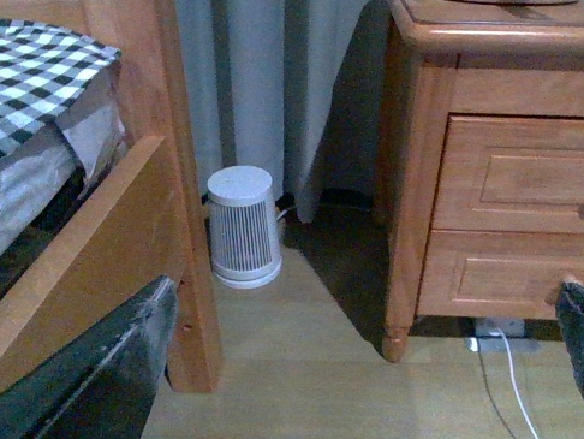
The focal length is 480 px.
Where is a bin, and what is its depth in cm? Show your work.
Location: (242, 226)
Opposite edges: (239, 165), (248, 287)
Size in the image = √((248 - 239)² + (287 - 165)²) = 122 px
True size ≈ 22.2 cm
Distance from the camera = focal length × true size / size in the image = 480 × 22.2 / 122 = 87.3 cm
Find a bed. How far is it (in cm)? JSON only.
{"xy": [11, 117], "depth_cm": 28.2}
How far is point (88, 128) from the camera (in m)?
0.372
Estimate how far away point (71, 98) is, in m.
0.323
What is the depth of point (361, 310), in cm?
81.5
